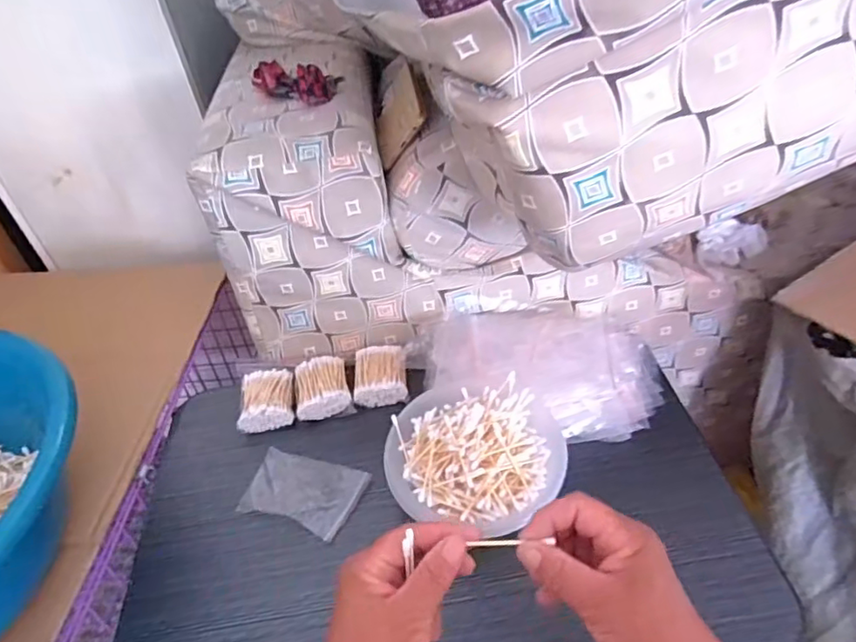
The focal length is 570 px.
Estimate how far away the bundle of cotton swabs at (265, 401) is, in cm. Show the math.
Edge pixels: (264, 370), (264, 432)
Physical size ≈ 7.3 cm
Apparent size = 432 − 370 = 62 px
Distance from the camera = focal length × physical size / apparent size = 570 × 7.3 / 62 = 67.1 cm
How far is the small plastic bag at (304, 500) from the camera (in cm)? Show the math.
Edge pixels: (254, 475), (354, 509)
Physical size ≈ 10.9 cm
Apparent size = √((354 − 254)² + (509 − 475)²) = 106 px
Distance from the camera = focal length × physical size / apparent size = 570 × 10.9 / 106 = 58.6 cm
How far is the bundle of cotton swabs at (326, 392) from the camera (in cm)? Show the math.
Edge pixels: (322, 356), (322, 420)
Physical size ≈ 7.7 cm
Apparent size = 420 − 356 = 64 px
Distance from the camera = focal length × physical size / apparent size = 570 × 7.7 / 64 = 68.6 cm
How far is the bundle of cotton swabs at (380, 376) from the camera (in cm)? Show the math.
Edge pixels: (380, 345), (380, 407)
Physical size ≈ 7.5 cm
Apparent size = 407 − 345 = 62 px
Distance from the camera = focal length × physical size / apparent size = 570 × 7.5 / 62 = 69.0 cm
